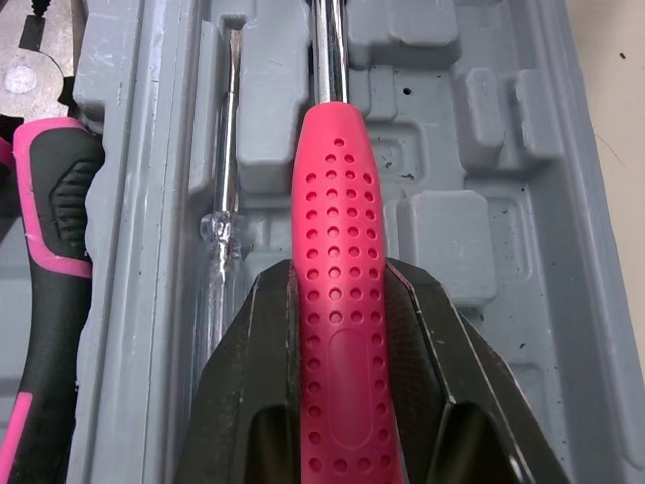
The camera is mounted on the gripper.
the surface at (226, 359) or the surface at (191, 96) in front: surface at (226, 359)
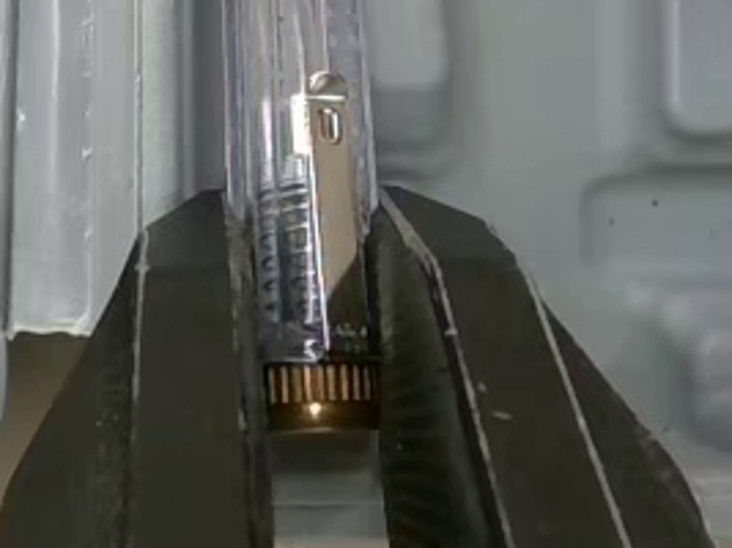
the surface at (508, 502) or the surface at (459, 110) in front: surface at (508, 502)
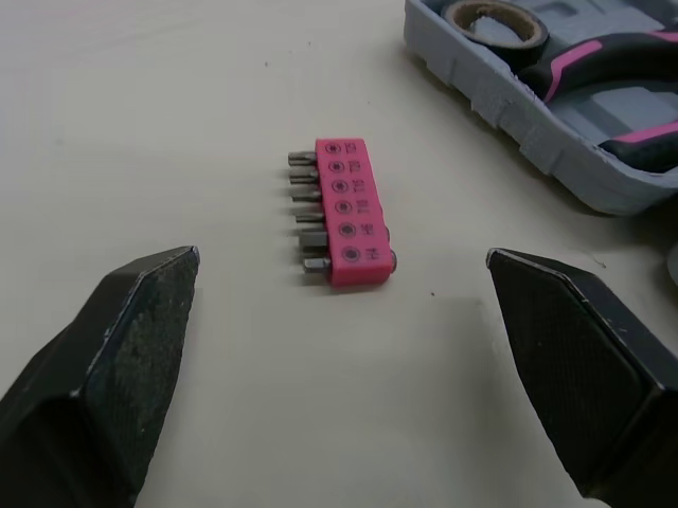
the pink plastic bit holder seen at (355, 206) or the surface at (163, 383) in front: surface at (163, 383)
